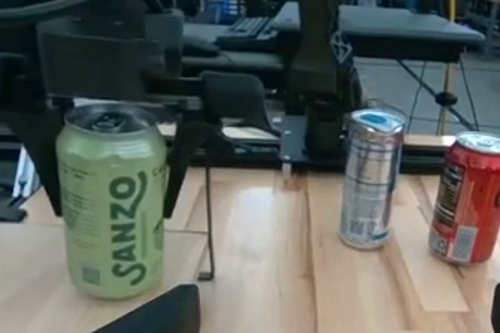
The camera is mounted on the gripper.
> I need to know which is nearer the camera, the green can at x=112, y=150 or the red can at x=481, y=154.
green can
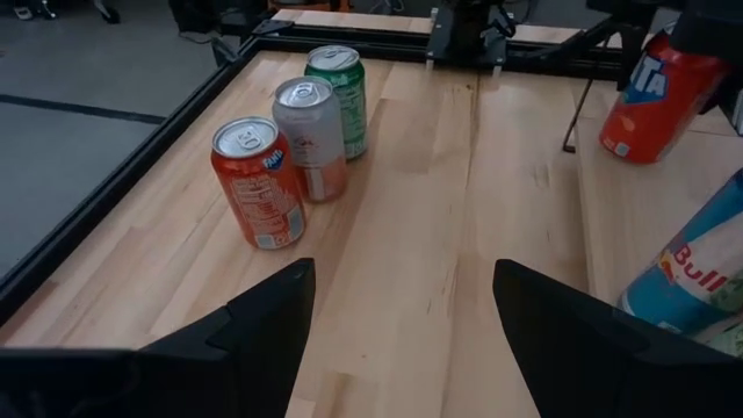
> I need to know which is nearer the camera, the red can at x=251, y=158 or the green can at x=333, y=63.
red can
